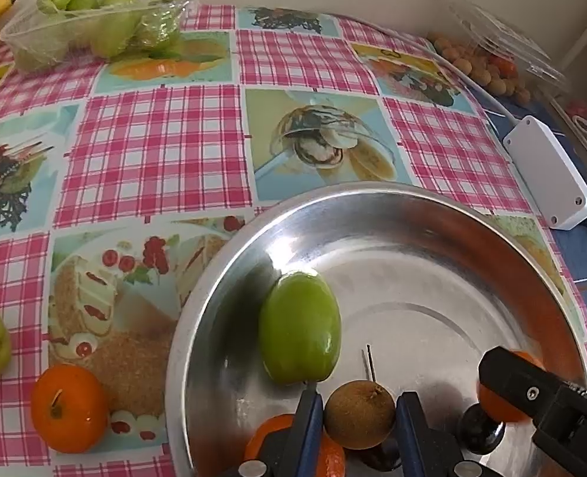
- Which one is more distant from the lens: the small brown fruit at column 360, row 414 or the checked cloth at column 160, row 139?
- the checked cloth
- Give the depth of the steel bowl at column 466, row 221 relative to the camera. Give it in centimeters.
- around 20.0 cm
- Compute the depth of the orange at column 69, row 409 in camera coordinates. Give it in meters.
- around 0.110 m
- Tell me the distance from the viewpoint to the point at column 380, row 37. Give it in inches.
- around 15.4 in
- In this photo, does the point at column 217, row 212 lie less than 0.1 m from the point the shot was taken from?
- no
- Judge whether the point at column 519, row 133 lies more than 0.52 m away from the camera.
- no
